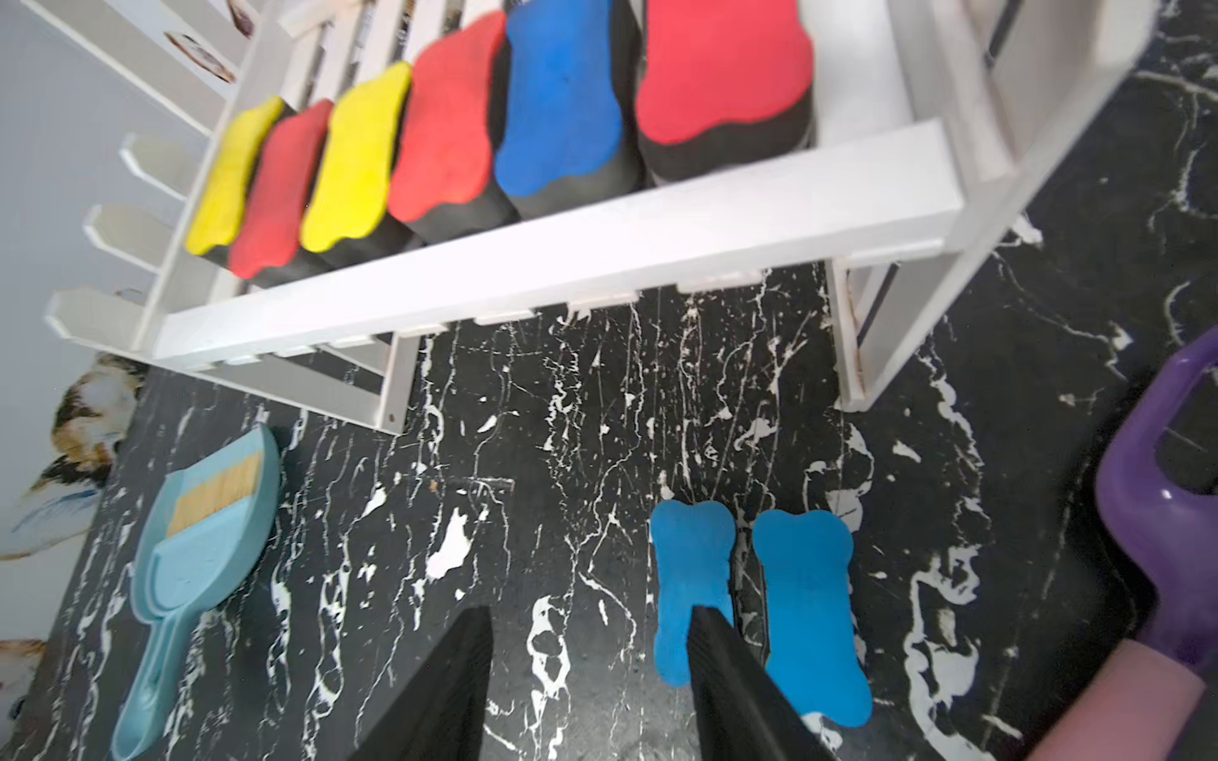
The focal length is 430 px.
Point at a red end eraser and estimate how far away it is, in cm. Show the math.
Pixel: (726, 66)
Edge pixels: (637, 91), (812, 91)
Size in pixels = 812 − 637 = 175 px
Real size ≈ 3.8 cm
Distance from the camera = focal length × real size / size in pixels = 430 × 3.8 / 175 = 9.3 cm
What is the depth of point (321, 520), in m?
0.315
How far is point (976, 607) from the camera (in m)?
0.165
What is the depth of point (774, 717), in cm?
6.5
